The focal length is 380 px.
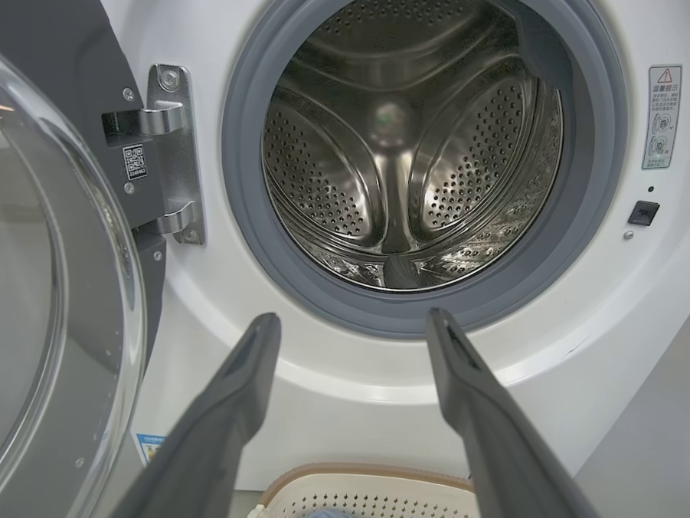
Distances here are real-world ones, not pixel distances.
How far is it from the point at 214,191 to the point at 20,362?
17.0 cm

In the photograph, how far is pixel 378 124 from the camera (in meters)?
0.554

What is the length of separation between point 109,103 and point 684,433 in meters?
0.927

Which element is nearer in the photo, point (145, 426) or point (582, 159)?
point (582, 159)

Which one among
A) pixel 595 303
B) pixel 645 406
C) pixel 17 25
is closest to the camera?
pixel 17 25

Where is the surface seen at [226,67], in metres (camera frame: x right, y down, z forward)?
(-0.084, -0.135, 0.261)

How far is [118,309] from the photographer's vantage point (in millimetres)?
166

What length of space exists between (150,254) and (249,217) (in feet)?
0.270

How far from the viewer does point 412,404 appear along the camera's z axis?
1.371 ft

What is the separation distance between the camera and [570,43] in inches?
9.57

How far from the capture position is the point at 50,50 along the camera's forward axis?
6.87 inches

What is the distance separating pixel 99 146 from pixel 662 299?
0.470 meters

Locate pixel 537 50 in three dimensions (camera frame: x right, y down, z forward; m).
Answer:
(0.157, -0.169, 0.288)

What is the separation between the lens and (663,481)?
20.92 inches

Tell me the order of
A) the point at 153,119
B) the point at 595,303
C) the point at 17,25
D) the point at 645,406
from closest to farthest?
the point at 17,25, the point at 153,119, the point at 595,303, the point at 645,406

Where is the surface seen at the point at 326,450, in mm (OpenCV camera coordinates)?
(-23, 238, 464)

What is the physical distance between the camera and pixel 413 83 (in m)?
0.521

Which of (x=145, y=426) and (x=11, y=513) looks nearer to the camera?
(x=11, y=513)

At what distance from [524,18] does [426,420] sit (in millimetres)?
408

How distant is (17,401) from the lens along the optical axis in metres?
0.214

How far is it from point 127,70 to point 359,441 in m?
0.435

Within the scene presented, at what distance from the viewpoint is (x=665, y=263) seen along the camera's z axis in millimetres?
314

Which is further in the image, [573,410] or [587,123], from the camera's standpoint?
[573,410]
